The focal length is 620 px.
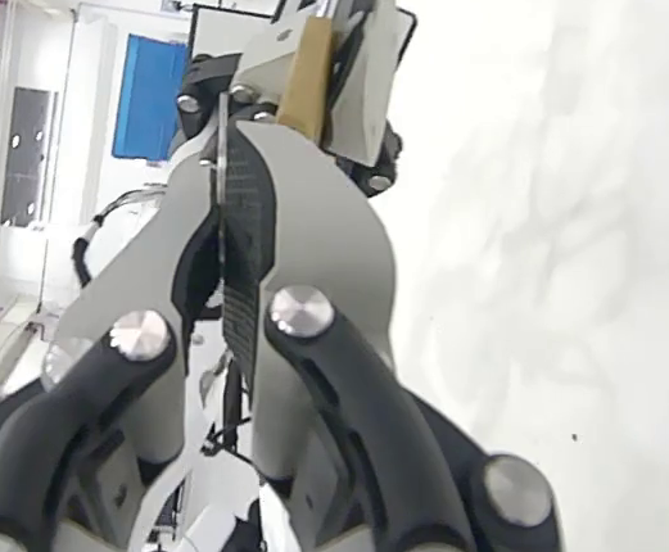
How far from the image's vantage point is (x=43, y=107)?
20.626 feet

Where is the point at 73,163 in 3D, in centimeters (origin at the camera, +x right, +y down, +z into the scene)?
(-277.9, -121.8, 633.5)

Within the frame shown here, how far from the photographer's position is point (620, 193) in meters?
0.305

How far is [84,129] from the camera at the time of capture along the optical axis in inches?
249.62

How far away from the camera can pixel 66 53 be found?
623.2 cm

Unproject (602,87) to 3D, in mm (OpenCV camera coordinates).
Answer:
(131, -92, 315)

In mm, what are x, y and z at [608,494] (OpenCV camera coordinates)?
(117, 92, 308)

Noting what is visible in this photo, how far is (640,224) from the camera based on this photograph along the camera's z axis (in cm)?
29.4

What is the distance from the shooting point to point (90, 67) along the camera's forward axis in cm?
629.5

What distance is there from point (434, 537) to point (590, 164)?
0.919ft

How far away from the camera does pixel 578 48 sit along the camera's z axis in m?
0.332

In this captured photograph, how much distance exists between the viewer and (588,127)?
1.069 feet

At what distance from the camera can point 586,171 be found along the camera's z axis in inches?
12.91
